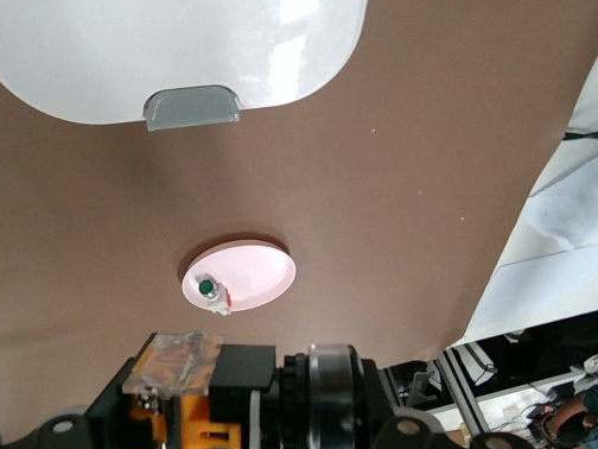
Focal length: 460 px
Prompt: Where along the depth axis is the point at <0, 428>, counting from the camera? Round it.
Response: approximately 0.99 m

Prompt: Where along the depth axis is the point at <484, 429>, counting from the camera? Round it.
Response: approximately 1.12 m

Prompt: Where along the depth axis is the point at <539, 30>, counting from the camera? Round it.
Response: approximately 0.53 m

